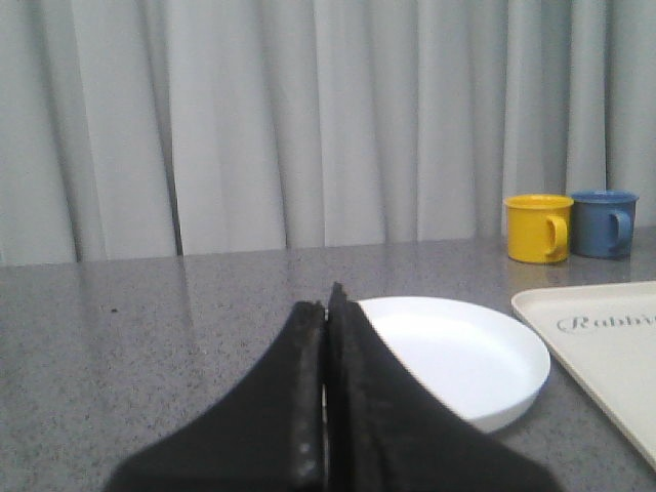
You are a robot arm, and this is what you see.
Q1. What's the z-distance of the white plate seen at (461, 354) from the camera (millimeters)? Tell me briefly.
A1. The camera sees the white plate seen at (461, 354) at a depth of 384mm.

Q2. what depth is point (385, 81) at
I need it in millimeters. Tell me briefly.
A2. The distance between the lens and point (385, 81) is 695mm.

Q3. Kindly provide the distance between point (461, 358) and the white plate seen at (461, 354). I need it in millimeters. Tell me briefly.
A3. From point (461, 358) to the white plate seen at (461, 354) it is 6mm.

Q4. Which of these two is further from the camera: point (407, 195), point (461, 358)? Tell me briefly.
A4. Given point (407, 195) and point (461, 358), the farther one from the lens is point (407, 195).

